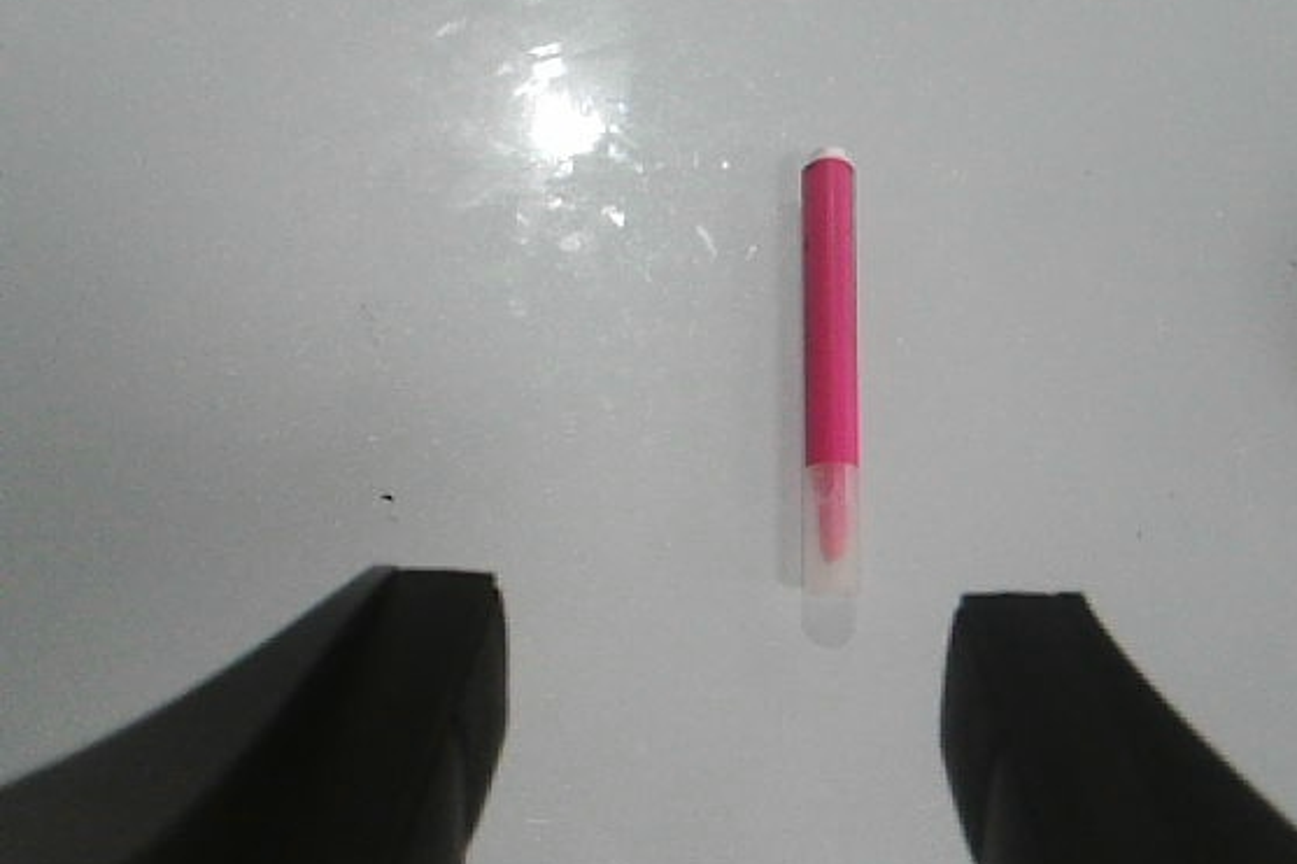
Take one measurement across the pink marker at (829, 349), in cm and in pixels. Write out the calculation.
Physical size ≈ 12.9 cm
Opposite edges: (829, 150), (831, 592)
Size in pixels = sqrt((831 - 829)^2 + (592 - 150)^2) = 442 px
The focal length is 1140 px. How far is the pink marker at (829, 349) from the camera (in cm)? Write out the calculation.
Depth = focal length * physical size / size in pixels = 1140 * 12.9 / 442 = 33.3 cm
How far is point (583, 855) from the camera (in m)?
0.29
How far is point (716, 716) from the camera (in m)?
0.30
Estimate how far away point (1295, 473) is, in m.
0.34
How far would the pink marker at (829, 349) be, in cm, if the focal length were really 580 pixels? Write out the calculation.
Depth = focal length * physical size / size in pixels = 580 * 12.9 / 442 = 16.9 cm
